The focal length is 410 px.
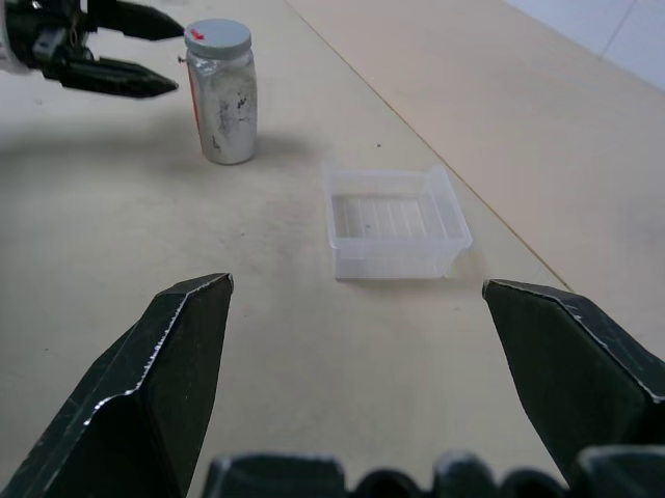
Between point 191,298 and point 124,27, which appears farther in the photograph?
point 124,27

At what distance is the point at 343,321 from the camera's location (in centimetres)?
26.9

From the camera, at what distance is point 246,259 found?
0.295 meters

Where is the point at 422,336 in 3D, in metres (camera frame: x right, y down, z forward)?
(0.062, 0.057, 0.265)

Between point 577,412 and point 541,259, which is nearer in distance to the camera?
point 577,412

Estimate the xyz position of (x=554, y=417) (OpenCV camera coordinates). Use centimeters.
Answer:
(4.2, 3.2, 7.6)

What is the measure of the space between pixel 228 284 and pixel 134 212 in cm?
24.6

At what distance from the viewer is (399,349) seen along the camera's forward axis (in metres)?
0.257

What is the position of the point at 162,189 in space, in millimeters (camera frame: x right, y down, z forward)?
(-133, -48, 332)

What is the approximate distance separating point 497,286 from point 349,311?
181 mm

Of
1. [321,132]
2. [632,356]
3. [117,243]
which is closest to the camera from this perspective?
[632,356]

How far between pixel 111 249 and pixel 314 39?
41.2 cm

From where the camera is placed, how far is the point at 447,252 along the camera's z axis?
294 millimetres

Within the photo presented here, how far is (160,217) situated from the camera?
31.2 centimetres

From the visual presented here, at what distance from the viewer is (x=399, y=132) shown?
0.426 meters

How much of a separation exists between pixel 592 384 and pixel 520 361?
0.072 feet

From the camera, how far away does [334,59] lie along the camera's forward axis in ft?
1.708

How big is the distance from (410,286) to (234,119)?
7.71 inches

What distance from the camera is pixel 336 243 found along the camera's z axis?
0.928ft

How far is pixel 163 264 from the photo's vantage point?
11.15 inches

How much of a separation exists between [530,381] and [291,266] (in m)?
0.223

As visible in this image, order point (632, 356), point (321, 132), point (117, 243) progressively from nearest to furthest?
1. point (632, 356)
2. point (117, 243)
3. point (321, 132)

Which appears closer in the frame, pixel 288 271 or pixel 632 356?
pixel 632 356
